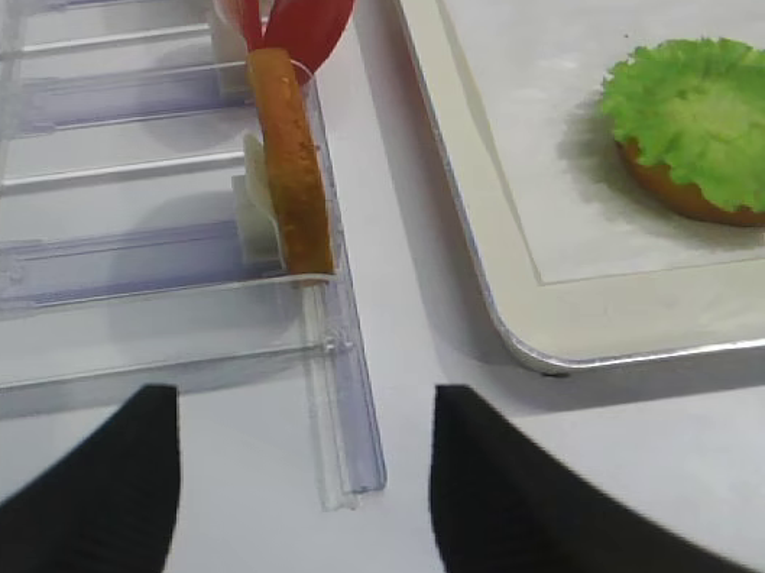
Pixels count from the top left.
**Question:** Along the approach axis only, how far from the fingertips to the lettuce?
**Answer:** 25.5 cm.

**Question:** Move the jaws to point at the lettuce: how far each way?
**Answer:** Right by 18.9 cm / up by 2.1 cm.

